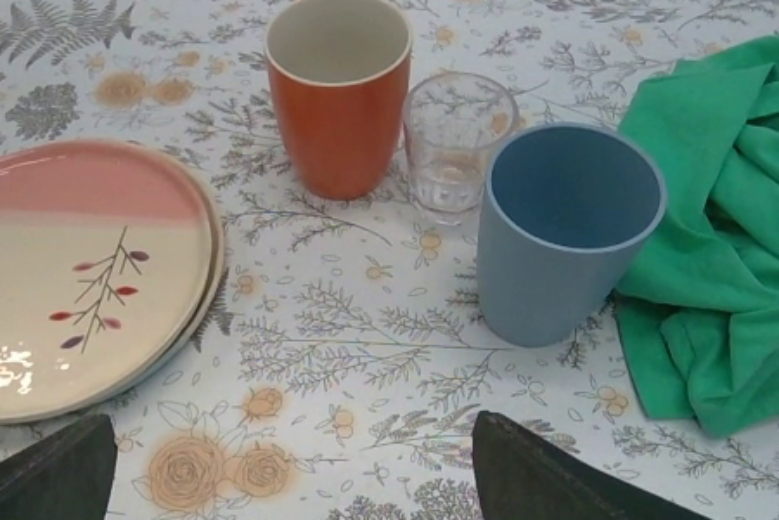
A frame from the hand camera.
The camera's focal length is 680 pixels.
Q: Which border of the frame, right or left, lies furthest from the light-blue cup?
A: Left
Q: If you swept your gaze across the photo from one side edge to the other, which edge, left or right, should you start from to reach the green cloth at (734,316) as late as possible?
A: Left
Q: Suppose a sheet of paper hides the photo's right half. Would most of the light-blue cup be hidden?
A: Yes
Q: To tow the floral plate at (33,286) toward the nearer side edge of the picture, do you pull it left?
A: Yes
Q: If this image were split down the middle into two tiles, which tile would hold the green cloth at (734,316), left or right?
A: Right
